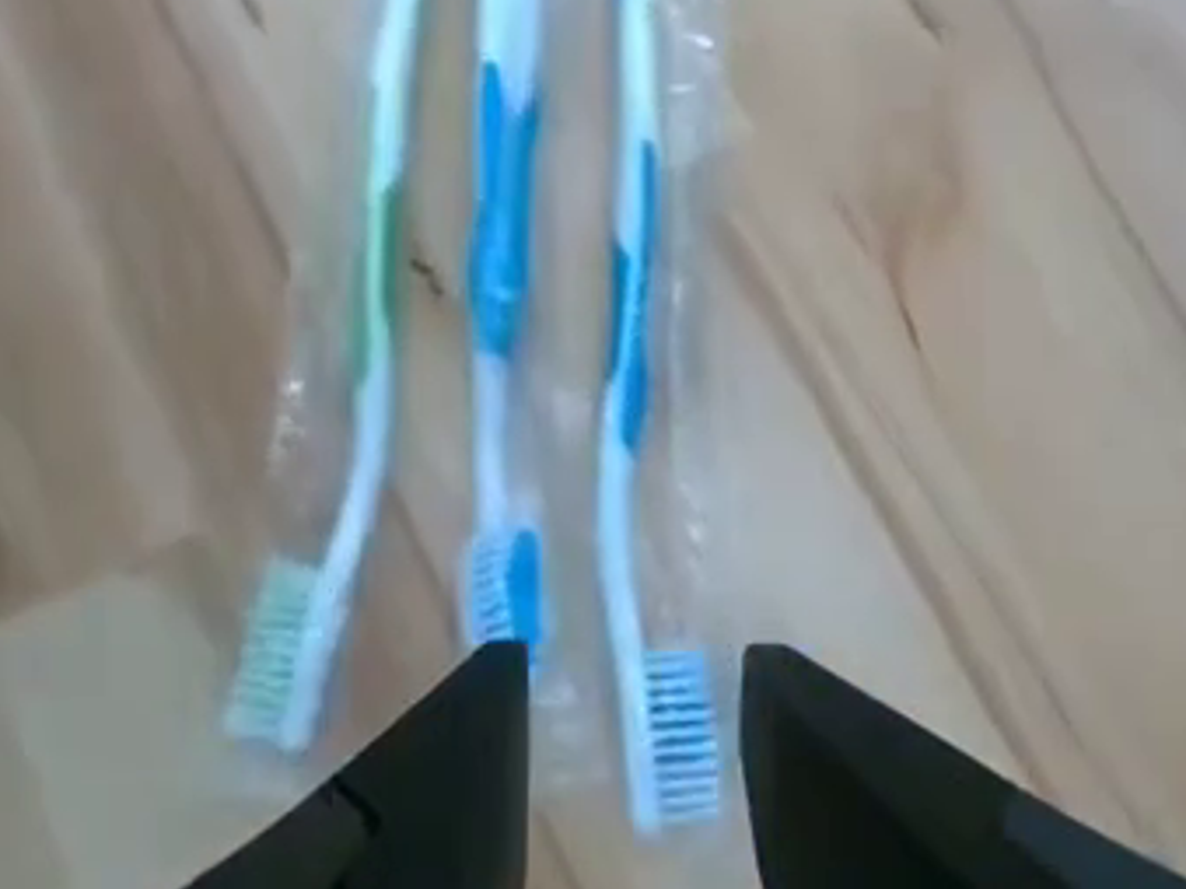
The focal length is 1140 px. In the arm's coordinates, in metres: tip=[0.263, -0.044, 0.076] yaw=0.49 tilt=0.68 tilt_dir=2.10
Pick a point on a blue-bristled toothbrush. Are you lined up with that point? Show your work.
Blue-bristled toothbrush: pixel (662, 694)
Where the gripper would land, going straight down: (608, 766)
Gap right in the image ~ 0.008 m
Gap up in the image ~ 0.011 m
Image right, in the arm's axes = (cos(yaw), sin(yaw)) = (cos(0.49), sin(0.49)) = (0.882, 0.471)
Image up, in the arm's axes = (-sin(yaw), cos(yaw)) = (-0.471, 0.882)
Move = gap right * image right + gap up * image up = 0.008 * (0.882, 0.471) + 0.011 * (-0.471, 0.882) = (0.002, 0.013) m
Target = tip + move = (0.263, -0.044) + (0.002, 0.013) = (0.265, -0.031) m
Distance to move = sqrt(0.002**2 + 0.013**2) = 0.013 m
Lined up (within 0.02 m)? 0.013 < 0.02, so yes
